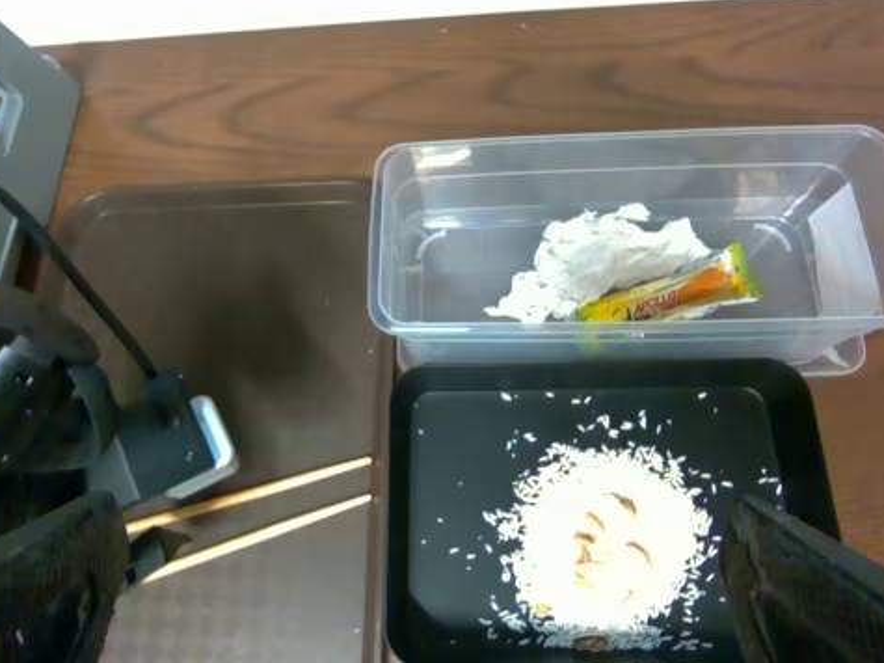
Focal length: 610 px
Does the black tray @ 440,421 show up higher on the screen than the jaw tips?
Yep.

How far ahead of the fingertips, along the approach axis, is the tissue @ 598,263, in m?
Close to 0.346 metres.

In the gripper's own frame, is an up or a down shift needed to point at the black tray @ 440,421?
In the end effector's frame, the vertical direction toward the black tray @ 440,421 is down.

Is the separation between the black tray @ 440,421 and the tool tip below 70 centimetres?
yep

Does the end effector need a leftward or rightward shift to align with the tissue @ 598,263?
Should be right.

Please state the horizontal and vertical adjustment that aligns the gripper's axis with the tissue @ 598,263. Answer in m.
The sideways and vertical offset from the gripper's axis to the tissue @ 598,263 is 0.130 metres to the right and 0.070 metres down.

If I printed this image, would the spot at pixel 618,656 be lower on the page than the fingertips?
Yep.

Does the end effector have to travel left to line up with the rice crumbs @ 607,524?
nope

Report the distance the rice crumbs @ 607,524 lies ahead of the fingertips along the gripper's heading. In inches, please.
Approx. 9.3 inches.

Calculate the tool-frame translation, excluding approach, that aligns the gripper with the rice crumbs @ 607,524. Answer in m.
The gripper should go 0.125 metres to the right and 0.213 metres down.

